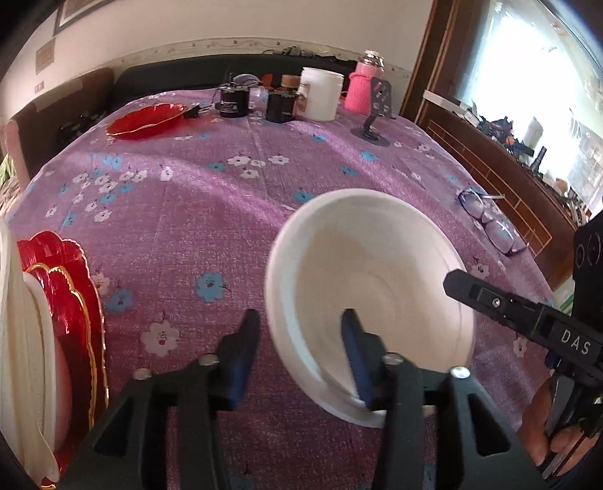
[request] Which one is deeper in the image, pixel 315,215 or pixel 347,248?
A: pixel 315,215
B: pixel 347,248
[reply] B: pixel 347,248
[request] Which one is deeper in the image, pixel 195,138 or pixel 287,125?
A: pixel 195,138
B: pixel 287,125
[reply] B: pixel 287,125
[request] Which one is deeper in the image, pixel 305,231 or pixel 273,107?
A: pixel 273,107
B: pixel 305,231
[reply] A: pixel 273,107
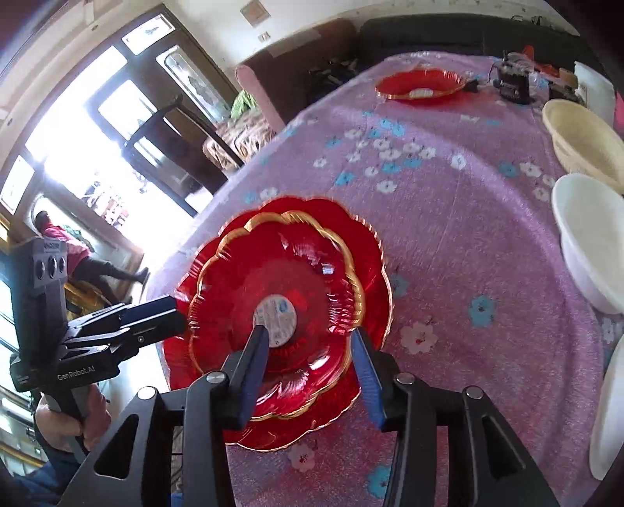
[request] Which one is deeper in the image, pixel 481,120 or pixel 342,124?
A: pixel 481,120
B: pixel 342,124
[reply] B: pixel 342,124
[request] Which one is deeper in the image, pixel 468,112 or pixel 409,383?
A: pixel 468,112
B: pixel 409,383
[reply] A: pixel 468,112
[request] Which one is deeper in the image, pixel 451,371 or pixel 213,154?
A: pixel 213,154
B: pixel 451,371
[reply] A: pixel 213,154
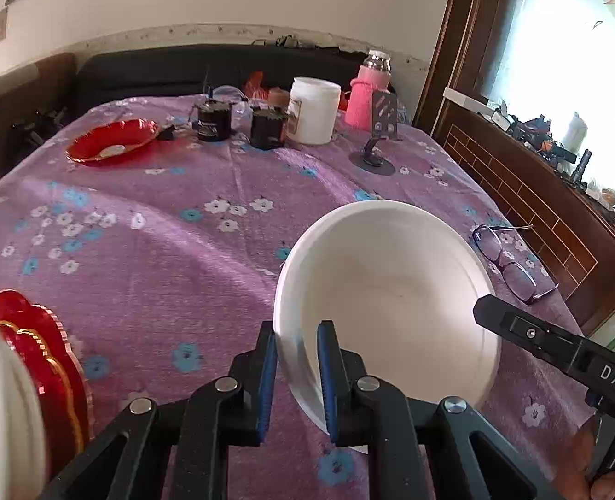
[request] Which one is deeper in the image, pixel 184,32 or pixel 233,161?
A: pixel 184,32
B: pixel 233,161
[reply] A: pixel 184,32
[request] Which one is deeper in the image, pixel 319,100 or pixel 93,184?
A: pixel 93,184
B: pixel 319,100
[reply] B: pixel 319,100
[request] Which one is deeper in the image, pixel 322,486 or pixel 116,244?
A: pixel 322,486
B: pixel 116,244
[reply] B: pixel 116,244
